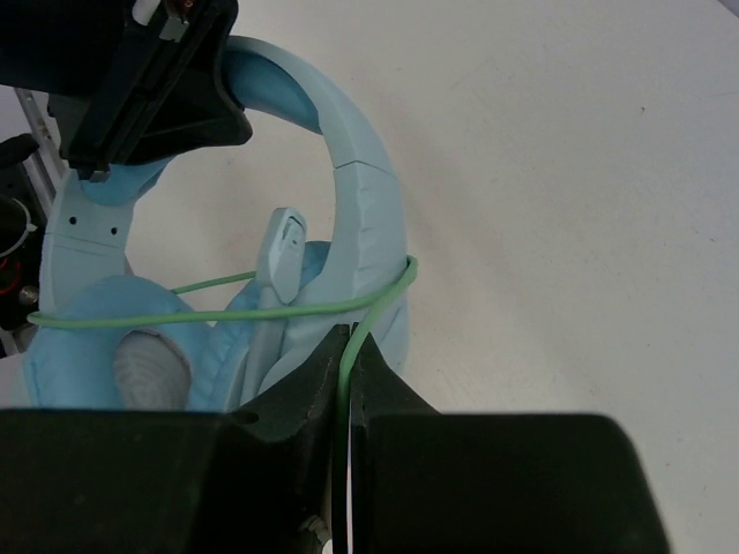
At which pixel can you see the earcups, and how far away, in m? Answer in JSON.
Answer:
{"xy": [173, 302], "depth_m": 0.219}

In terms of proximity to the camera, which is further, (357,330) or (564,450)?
(357,330)

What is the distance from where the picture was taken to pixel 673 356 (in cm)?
39.1

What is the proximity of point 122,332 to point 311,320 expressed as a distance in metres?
0.095

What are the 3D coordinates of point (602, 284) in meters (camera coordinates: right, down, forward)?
(0.213, 0.001, 0.413)

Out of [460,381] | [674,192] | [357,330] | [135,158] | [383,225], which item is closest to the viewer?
[357,330]

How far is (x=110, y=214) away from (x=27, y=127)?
383 millimetres

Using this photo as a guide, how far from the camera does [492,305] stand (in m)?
0.411

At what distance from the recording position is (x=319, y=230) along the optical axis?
0.441 meters

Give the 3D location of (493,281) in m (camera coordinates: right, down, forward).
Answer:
(0.114, -0.003, 0.419)

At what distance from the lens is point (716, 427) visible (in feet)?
1.222

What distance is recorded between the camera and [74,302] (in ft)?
0.624

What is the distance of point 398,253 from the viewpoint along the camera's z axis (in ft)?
0.581

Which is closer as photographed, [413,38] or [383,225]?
[383,225]

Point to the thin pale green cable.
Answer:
[346,369]

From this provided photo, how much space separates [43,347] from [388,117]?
0.392 metres

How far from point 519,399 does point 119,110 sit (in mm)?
352

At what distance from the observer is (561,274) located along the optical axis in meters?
0.418

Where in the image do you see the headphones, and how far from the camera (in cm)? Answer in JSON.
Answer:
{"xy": [358, 219], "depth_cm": 16.7}

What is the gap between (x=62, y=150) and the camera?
0.581 ft
